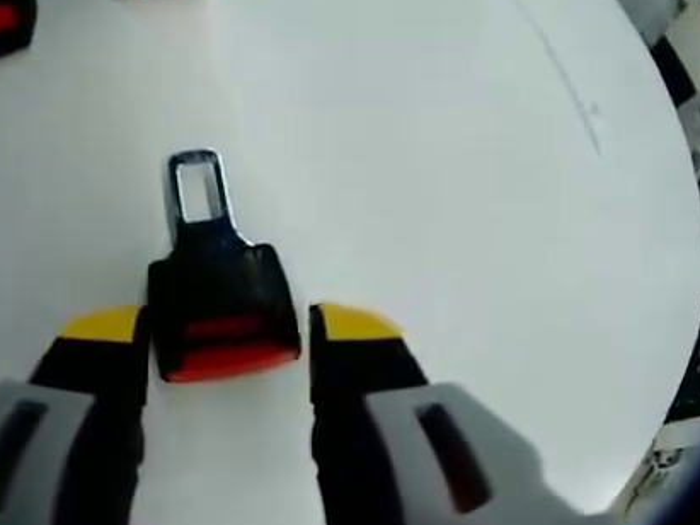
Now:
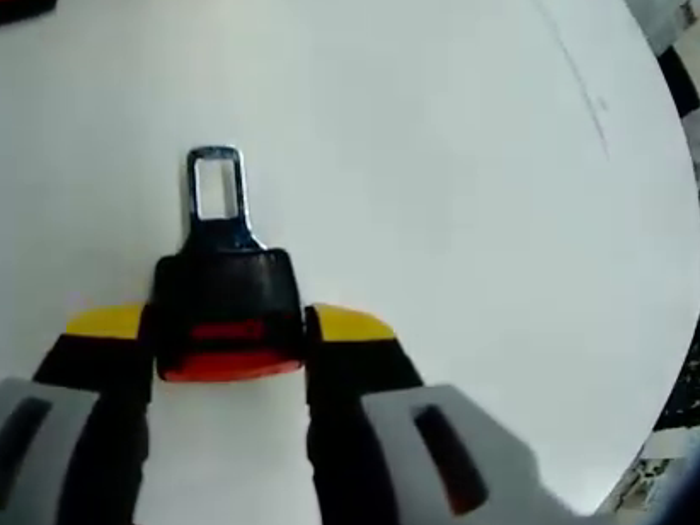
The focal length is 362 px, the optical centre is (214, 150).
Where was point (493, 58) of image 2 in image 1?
[481, 68]
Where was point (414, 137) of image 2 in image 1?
[402, 158]
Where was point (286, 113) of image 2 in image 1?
[269, 142]
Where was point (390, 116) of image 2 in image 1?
[376, 138]
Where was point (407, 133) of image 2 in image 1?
[394, 155]
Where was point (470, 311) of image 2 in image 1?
[465, 330]
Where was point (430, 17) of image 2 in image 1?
[415, 31]
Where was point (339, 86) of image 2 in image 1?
[322, 110]
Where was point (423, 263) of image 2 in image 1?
[414, 286]
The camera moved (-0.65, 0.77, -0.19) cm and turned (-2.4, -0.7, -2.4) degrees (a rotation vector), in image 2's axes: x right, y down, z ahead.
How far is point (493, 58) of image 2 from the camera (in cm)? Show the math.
In image 1: (481, 68)
Lens distortion: too large to triangulate
Depth ≈ 19.0 cm
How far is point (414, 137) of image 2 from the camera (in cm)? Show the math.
In image 1: (402, 158)
Lens distortion: too large to triangulate
Depth ≈ 16.3 cm
